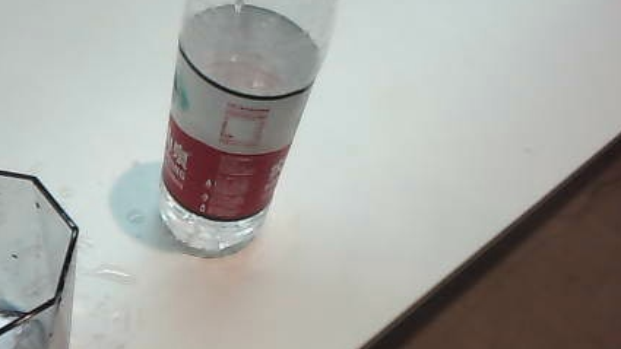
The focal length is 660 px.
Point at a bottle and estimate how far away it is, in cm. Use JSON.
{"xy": [256, 28], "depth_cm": 26.9}
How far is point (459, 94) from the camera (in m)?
0.514
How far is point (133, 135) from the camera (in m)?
0.432
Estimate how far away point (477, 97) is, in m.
0.515
